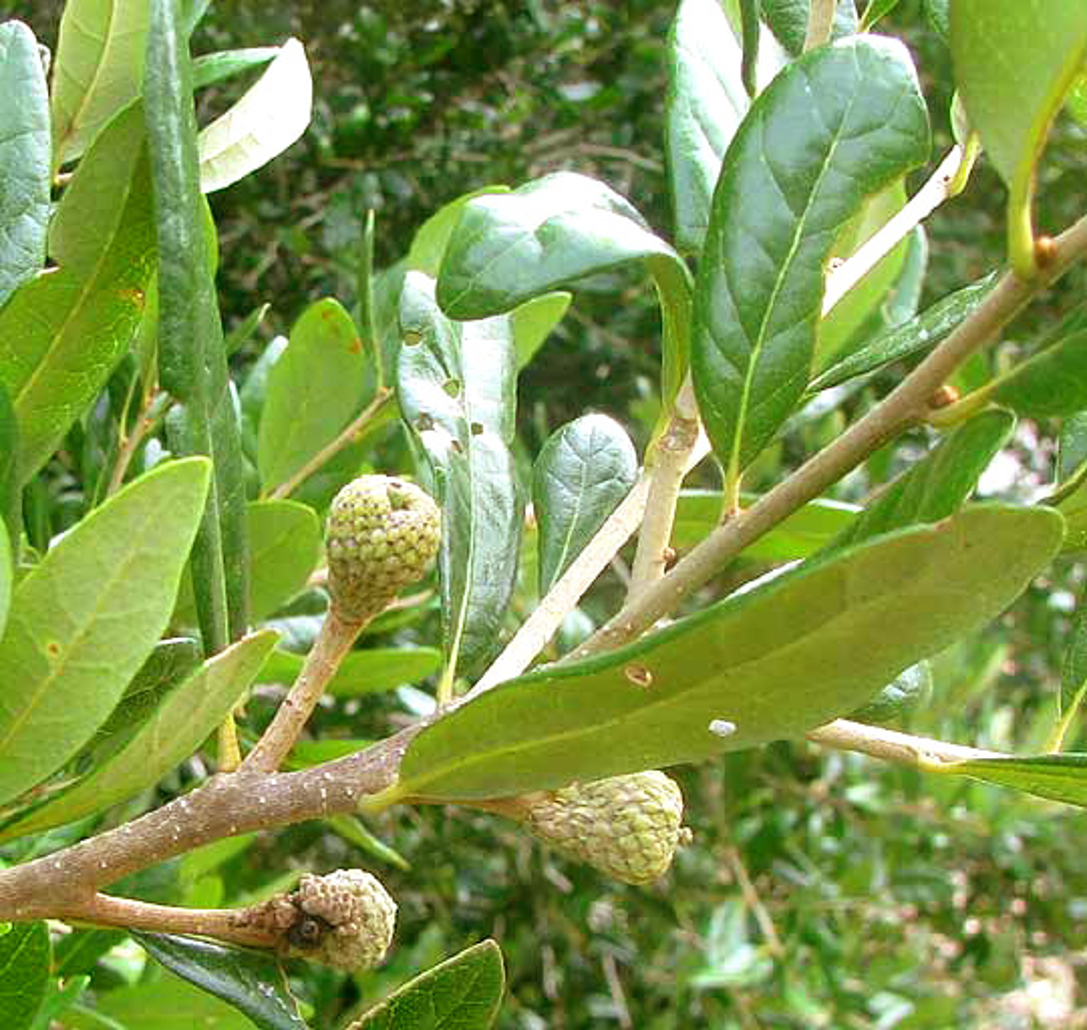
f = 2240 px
The acorn on stem at (612, 823) has a depth from the camera of two hundred twenty-nine millimetres.
Looking at the spot at (230, 467) and the green leaf at (739, 662), the camera sits closer to the green leaf at (739, 662).
Going straight from the acorn on stem at (612, 823) to the green leaf at (739, 662) covers thirty-eight millimetres.
The image puts the spot at (391, 574) at a depth of two hundred thirty-four millimetres.
From the viewpoint of this photo, the spot at (733, 626) is one hundred ninety-three millimetres away.
